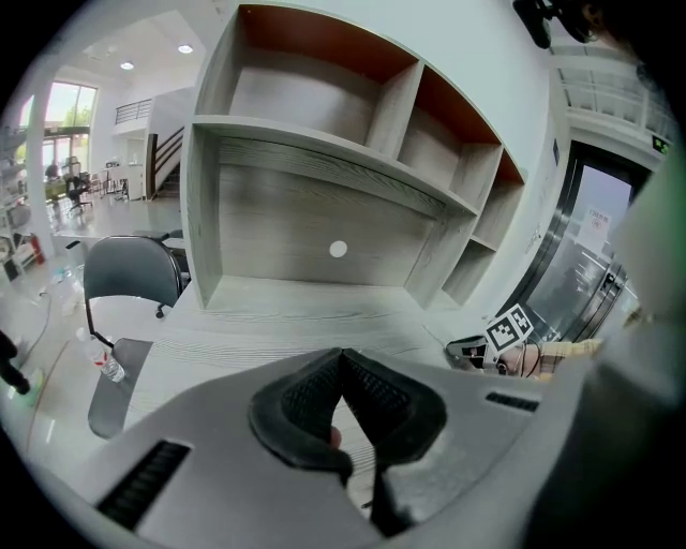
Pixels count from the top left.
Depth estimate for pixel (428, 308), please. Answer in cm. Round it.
About 50 cm from the camera.
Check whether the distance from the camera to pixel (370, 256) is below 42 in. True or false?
True
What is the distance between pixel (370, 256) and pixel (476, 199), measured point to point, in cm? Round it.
They're about 35 cm apart.
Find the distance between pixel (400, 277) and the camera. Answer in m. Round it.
0.57 m, roughly.
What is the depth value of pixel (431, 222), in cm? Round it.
Roughly 48 cm from the viewpoint.
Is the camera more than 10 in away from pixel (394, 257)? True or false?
True
